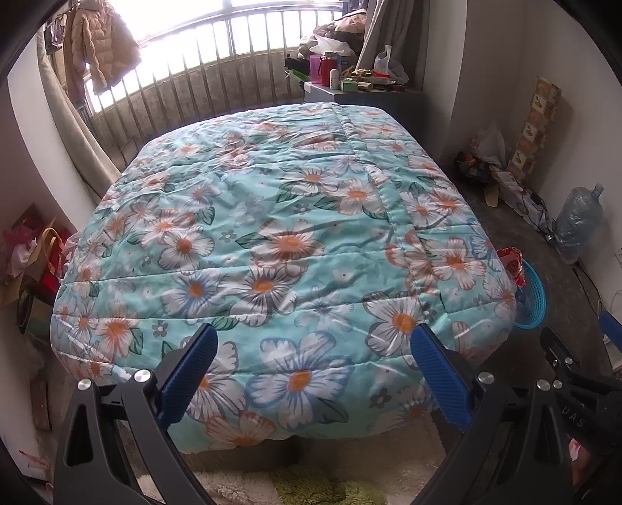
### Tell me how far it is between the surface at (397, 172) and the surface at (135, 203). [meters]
Best guess: 0.394 meters.

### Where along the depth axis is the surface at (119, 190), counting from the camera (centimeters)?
Roughly 32.4 centimeters from the viewpoint.

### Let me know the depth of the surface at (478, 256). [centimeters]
22.0 centimeters.

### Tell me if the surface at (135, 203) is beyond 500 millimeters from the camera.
No

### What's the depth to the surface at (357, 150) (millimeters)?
That's 331 millimeters.

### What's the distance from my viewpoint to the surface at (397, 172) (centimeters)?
About 31.3 centimeters.

